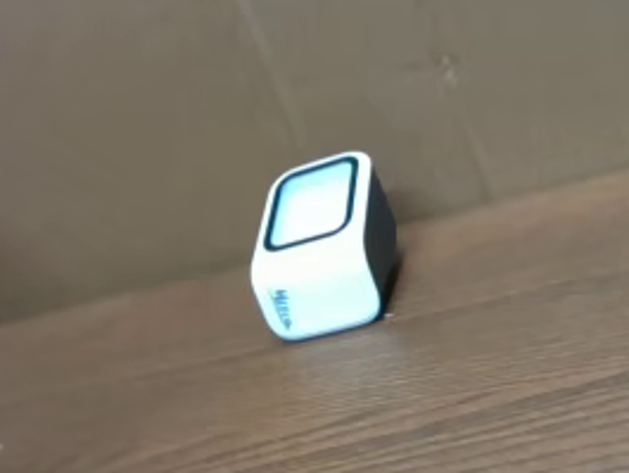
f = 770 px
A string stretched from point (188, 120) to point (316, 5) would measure 167 mm.
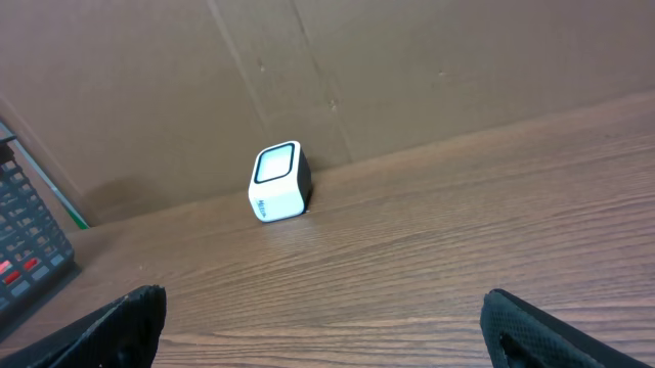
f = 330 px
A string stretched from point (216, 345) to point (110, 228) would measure 671 mm.
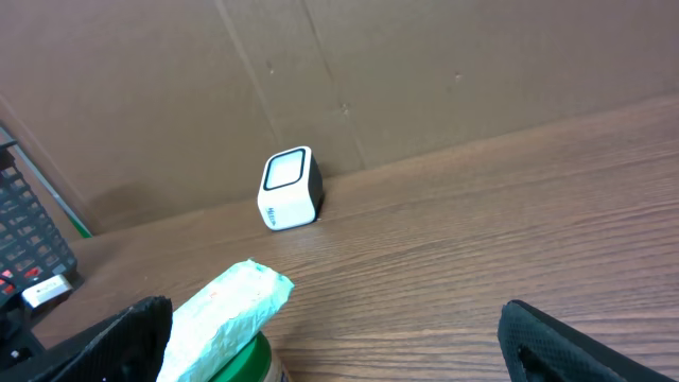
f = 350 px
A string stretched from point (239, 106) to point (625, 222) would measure 593 mm.
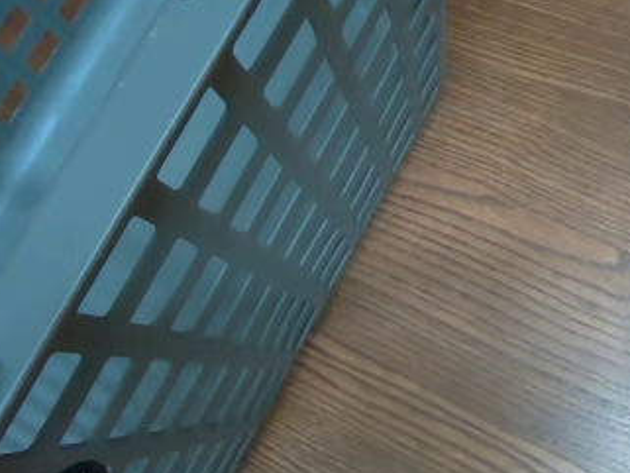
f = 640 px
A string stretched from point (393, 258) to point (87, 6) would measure 252 mm.
